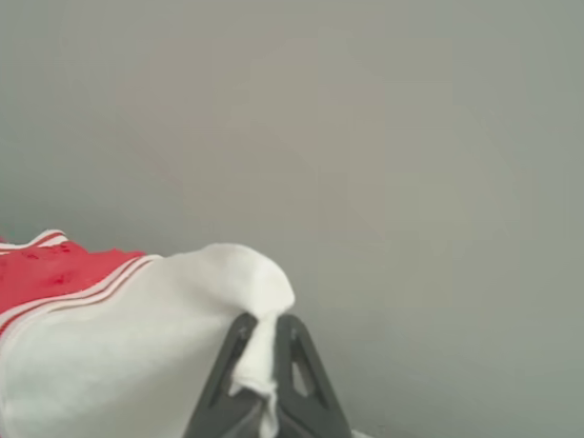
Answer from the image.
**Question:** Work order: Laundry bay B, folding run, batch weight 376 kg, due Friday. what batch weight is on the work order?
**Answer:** 376 kg

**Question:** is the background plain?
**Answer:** Yes, it's plain.

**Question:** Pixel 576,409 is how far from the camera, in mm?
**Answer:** 438

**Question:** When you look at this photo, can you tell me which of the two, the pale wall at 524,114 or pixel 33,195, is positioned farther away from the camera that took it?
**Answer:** pixel 33,195

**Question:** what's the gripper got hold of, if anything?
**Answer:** It's pinching a white and red piece of cloth.

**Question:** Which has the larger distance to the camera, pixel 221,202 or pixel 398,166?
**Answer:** pixel 221,202

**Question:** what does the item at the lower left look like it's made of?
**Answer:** It looks like soft fabric.

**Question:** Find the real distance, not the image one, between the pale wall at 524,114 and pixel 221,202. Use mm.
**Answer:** 248

